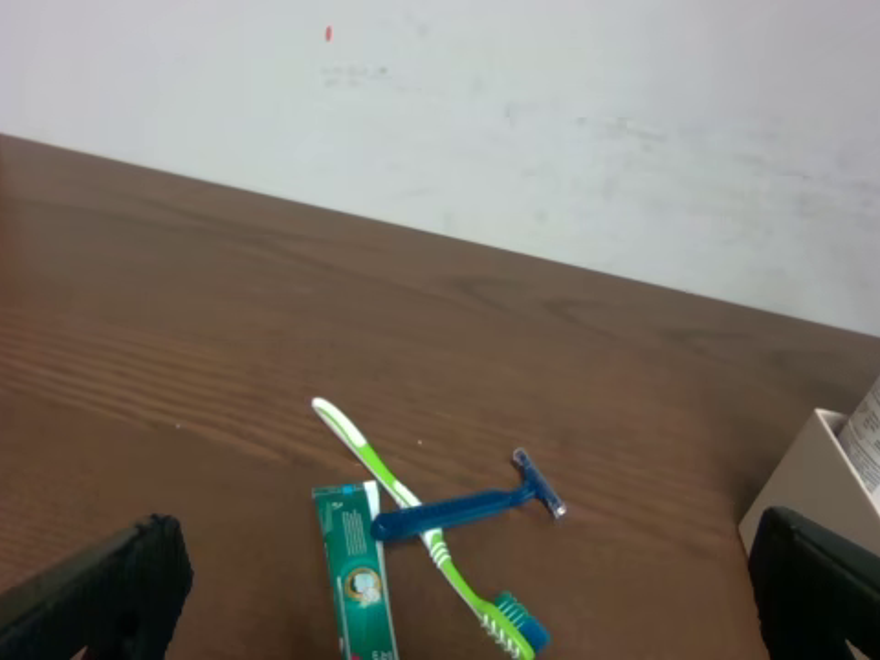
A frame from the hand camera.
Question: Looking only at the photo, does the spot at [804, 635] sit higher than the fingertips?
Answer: No.

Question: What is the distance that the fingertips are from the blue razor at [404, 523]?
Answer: 200 millimetres.

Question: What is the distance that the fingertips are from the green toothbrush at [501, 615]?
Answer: 189 millimetres.

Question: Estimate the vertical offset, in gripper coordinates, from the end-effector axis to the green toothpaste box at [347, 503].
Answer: Down: 133 millimetres.

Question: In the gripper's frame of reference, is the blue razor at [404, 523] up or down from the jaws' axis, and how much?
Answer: Down: 136 millimetres.

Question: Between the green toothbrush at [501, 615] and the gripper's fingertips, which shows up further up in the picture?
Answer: The gripper's fingertips.

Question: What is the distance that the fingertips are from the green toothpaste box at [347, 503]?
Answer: 211 millimetres.

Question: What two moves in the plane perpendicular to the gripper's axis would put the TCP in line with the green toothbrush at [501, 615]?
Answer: Right: 20 millimetres, down: 154 millimetres.

